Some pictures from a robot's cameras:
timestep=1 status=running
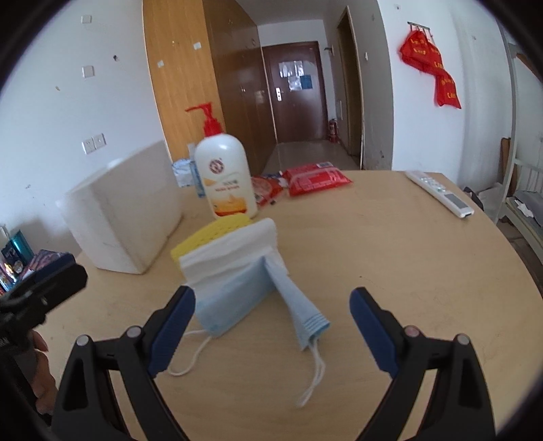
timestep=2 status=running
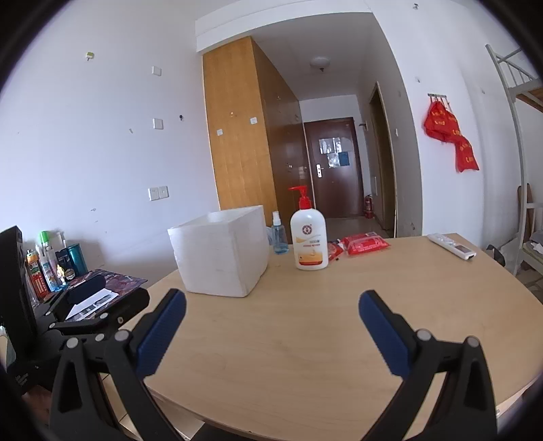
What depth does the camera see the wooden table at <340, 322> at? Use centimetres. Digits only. 28.8
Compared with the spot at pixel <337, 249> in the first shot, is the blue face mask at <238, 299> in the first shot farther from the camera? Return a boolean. False
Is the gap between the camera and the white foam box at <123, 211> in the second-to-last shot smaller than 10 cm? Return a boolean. False
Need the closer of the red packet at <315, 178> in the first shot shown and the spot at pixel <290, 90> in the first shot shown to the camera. red packet at <315, 178> in the first shot shown
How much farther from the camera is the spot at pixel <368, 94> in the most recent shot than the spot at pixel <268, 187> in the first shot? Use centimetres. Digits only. 197.7
